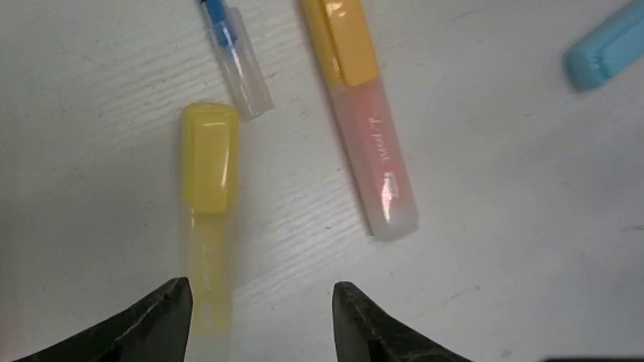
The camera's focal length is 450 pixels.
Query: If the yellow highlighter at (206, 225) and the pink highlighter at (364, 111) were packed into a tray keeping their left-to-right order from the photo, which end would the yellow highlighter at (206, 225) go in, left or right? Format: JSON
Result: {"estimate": "left"}
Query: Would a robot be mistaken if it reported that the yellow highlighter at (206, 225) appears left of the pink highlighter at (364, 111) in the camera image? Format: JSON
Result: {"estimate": "no"}
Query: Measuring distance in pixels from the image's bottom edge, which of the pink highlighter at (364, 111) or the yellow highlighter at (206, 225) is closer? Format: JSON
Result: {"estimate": "the yellow highlighter"}
